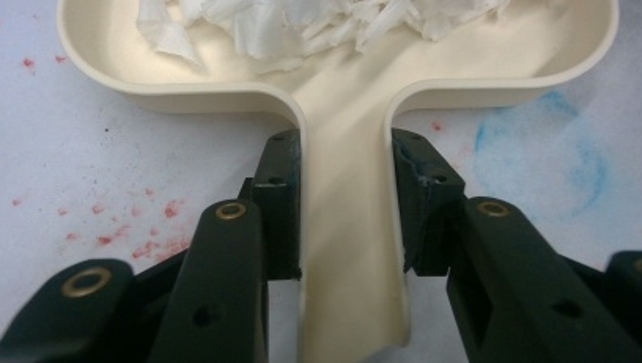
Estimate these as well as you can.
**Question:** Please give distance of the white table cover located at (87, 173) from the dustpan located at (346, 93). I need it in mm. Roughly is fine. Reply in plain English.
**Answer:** My estimate is 97 millimeters.

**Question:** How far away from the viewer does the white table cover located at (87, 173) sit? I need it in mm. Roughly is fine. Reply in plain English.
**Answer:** It's 123 millimeters away.

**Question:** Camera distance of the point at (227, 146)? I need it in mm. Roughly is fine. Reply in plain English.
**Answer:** It's 123 millimeters away.

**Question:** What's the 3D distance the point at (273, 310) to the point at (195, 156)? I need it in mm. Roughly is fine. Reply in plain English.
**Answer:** Best guess: 60 millimeters.

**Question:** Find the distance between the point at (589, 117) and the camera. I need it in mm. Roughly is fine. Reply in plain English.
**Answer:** Its depth is about 120 millimeters.

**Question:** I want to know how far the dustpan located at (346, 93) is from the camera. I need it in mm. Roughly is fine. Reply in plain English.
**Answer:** It's about 114 millimeters away.

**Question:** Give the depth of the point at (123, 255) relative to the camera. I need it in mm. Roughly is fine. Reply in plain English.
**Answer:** About 117 millimeters.

